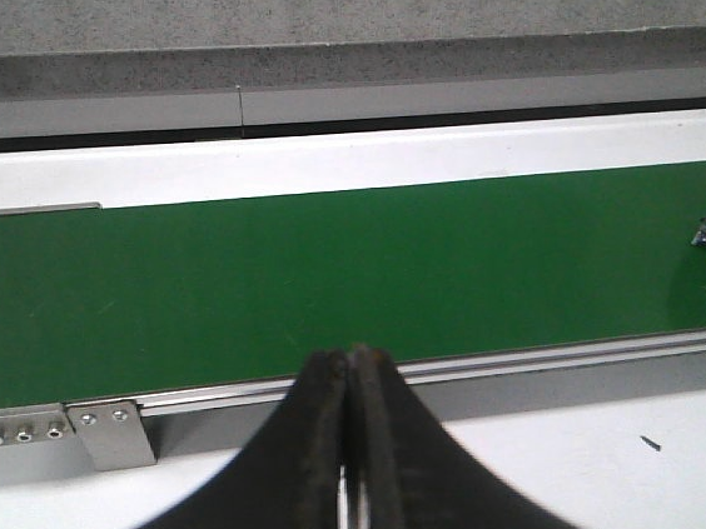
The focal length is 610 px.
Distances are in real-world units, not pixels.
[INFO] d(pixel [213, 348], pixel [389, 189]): 17.4 cm
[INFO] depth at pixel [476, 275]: 38.4 cm
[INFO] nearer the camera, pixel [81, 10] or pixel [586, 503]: pixel [586, 503]
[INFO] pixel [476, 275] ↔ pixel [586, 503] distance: 14.3 cm
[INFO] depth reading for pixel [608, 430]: 39.0 cm
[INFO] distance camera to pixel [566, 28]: 55.7 cm
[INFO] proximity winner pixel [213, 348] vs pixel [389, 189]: pixel [213, 348]
